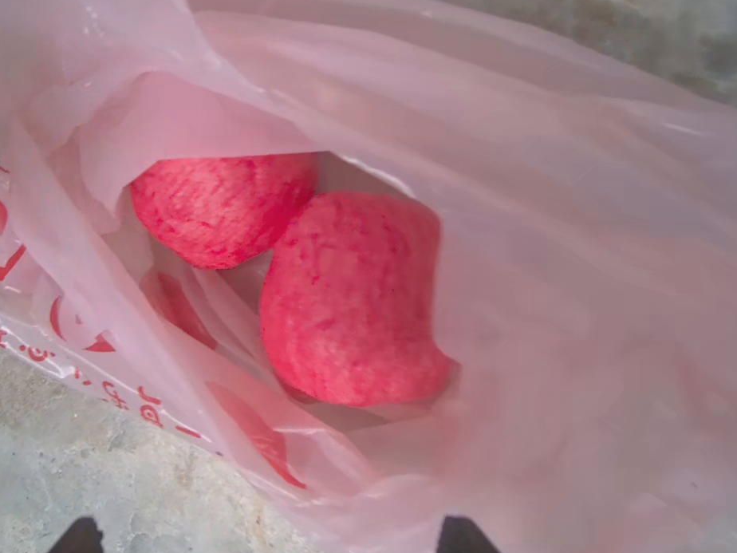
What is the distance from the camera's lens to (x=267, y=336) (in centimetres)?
21.3

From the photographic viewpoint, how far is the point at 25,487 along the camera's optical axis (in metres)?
0.282

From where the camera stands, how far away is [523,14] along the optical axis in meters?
0.245

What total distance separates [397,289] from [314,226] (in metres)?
0.038

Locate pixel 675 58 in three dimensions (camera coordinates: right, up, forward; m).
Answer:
(0.121, 0.084, 0.237)

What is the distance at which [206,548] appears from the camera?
26.6cm

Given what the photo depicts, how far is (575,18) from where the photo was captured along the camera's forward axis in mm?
242

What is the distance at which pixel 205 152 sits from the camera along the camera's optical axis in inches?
7.22

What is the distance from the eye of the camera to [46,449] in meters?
0.280

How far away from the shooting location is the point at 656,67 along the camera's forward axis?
238mm

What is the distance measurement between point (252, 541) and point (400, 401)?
107 millimetres

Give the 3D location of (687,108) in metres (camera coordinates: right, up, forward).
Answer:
(0.120, 0.062, 0.229)

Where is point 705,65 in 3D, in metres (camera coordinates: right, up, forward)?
(0.130, 0.080, 0.236)

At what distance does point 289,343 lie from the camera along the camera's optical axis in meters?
0.207
